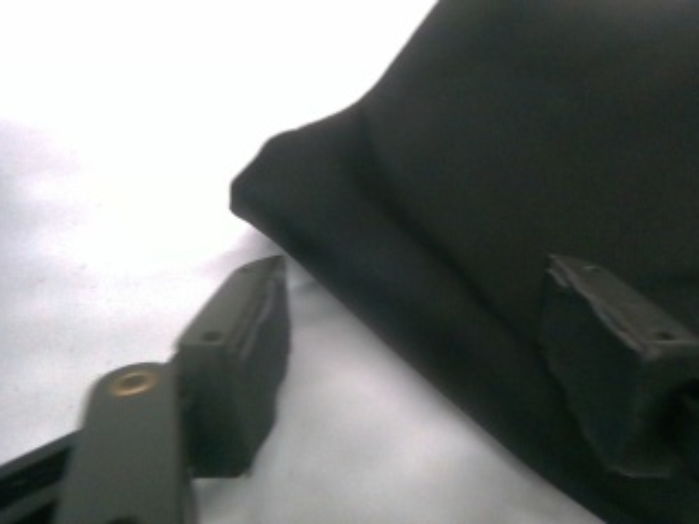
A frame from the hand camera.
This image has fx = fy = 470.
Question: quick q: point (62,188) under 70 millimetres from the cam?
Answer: Nope

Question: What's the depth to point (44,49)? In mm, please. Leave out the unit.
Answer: 132

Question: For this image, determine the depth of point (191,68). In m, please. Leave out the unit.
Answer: 0.135

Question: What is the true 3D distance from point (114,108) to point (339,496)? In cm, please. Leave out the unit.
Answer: 11.1

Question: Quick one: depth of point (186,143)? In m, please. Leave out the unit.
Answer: 0.125

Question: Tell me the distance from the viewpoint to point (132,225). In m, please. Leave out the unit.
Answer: 0.114

